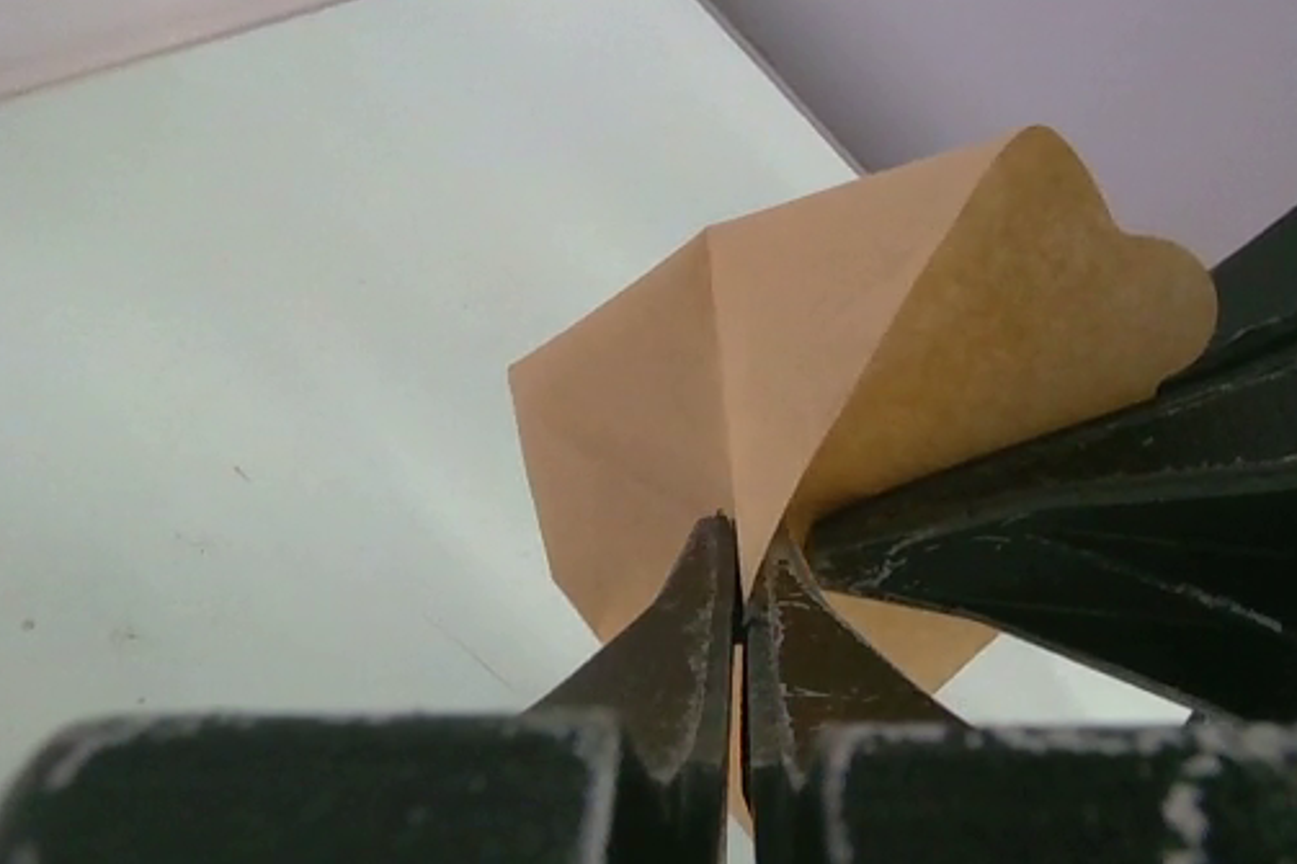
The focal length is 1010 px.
The real-world width of the paper near (877, 331) is close to 0.044 m.
The distance from the camera to the paper near (877, 331) comes out to 0.131 m.
